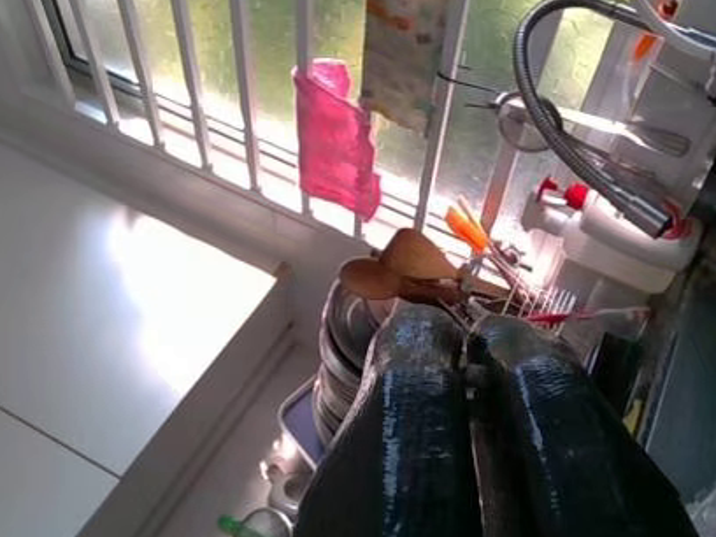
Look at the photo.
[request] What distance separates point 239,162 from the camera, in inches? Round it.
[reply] 49
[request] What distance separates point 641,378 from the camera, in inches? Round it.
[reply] 29
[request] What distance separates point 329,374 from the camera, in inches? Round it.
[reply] 43
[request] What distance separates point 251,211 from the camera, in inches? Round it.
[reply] 50
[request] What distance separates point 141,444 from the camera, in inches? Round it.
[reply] 43
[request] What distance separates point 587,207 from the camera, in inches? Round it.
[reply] 31
